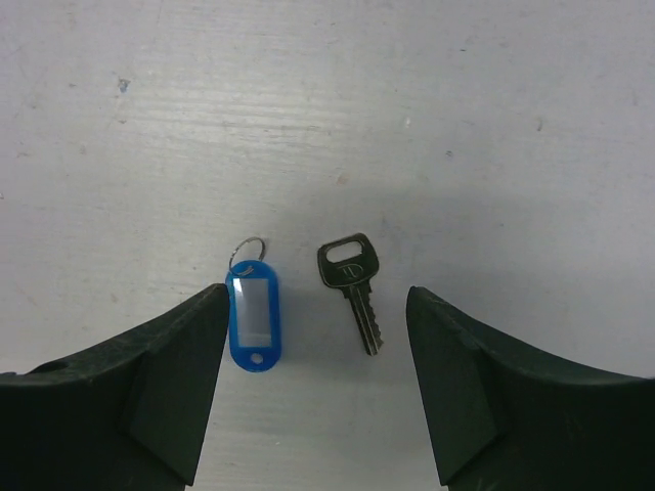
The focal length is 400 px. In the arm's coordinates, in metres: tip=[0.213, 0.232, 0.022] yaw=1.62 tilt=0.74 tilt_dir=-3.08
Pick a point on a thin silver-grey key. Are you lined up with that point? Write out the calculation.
Thin silver-grey key: pixel (349, 275)
Where the gripper would land if it went straight down: (319, 282)
Error right in the image ≈ 0.013 m
Error up in the image ≈ 0.002 m
Image right, in the arm's axes = (cos(yaw), sin(yaw)) = (cos(1.62), sin(1.62)) = (-0.049, 0.999)
Image up, in the arm's axes = (-sin(yaw), cos(yaw)) = (-0.999, -0.049)
Move = error right × image right + error up × image up = 0.013 × (-0.049, 0.999) + 0.002 × (-0.999, -0.049) = (-0.003, 0.013) m
Target = tip + move = (0.213, 0.232) + (-0.003, 0.013) = (0.210, 0.245) m
Distance to move = √((-0.003)² + 0.013²) = 0.013 m
Lined up (within 0.02 m)? 0.013 < 0.02, so yes
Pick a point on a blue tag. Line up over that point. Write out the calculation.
Blue tag: pixel (256, 337)
Where the gripper would land if it went straight down: (319, 282)
Error right in the image ≈ -0.026 m
Error up in the image ≈ -0.025 m
Image right, in the arm's axes = (cos(yaw), sin(yaw)) = (cos(1.62), sin(1.62)) = (-0.049, 0.999)
Image up, in the arm's axes = (-sin(yaw), cos(yaw)) = (-0.999, -0.049)
Move = error right × image right + error up × image up = -0.026 × (-0.049, 0.999) + (-0.025) × (-0.999, -0.049) = (0.026, -0.025) m
Target = tip + move = (0.213, 0.232) + (0.026, -0.025) = (0.239, 0.207) m
Distance to move = √(0.026² + (-0.025)²) = 0.036 m
Lined up already (within 0.02 m)? 0.036 ≥ 0.02, so no
